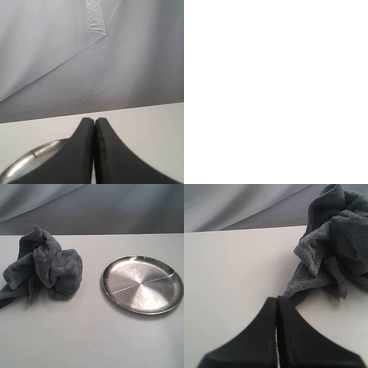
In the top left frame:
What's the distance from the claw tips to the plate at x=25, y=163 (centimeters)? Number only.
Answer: 43.1
